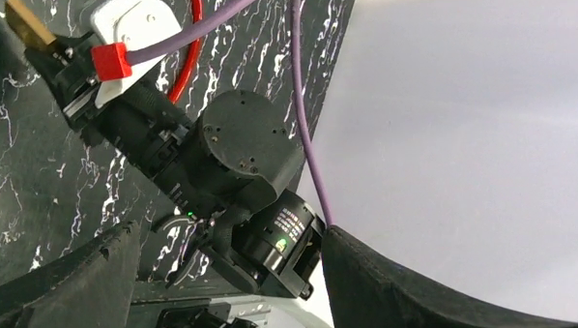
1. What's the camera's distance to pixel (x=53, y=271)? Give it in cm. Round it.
about 9 cm
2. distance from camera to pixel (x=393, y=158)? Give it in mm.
about 929 mm
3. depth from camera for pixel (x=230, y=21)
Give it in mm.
about 630 mm
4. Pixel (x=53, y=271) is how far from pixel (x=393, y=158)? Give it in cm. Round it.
about 88 cm
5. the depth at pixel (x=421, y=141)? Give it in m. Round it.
about 0.91 m
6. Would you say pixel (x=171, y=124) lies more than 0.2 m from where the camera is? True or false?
true
